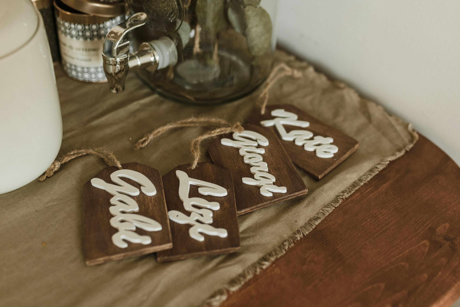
Q: How much is the width of the name tag reading lisl at (x=200, y=212)? I need it in mm. A rough figure will do.
A: 57 millimeters or so.
Q: Planning a pinch grasp on the name tag reading gabe at (x=124, y=213): how wide is it? I need it in mm. A rough figure will do.
A: It measures about 73 millimeters.
Q: Could you tell me how far apart the name tag reading lisl at (x=200, y=212) and the dark stained wood tag at (x=307, y=138) really are? I need it in mm. A rough figure will do.
A: I'd say 149 millimeters.
Q: Please tell me the depth of the name tag reading lisl at (x=200, y=212) as seen from the camera. I need it in mm. A rough figure will do.
A: 452 millimeters or so.
